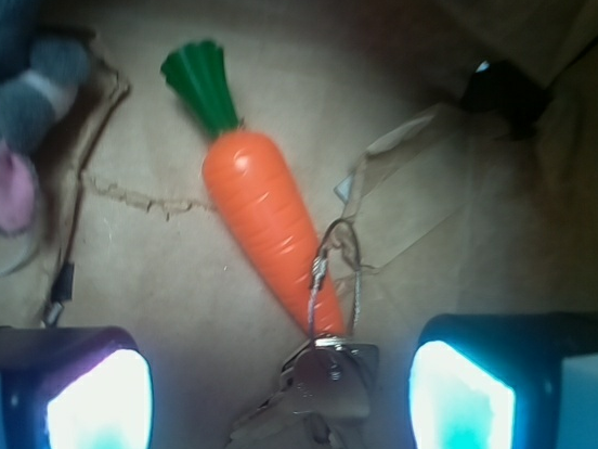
For the orange carrot charm at <267, 221> and pixel <467, 267>, which is farther from the camera? Answer 'None' if you can't see it.
pixel <467, 267>

How far away does pixel <43, 296> sit from the point where this was shot? Report lengths in inches. Digits only.
4.2

Please compute the straight-line distance between pixel <399, 249> and pixel <146, 269>. Report lengths in inches. Digits only.
3.9

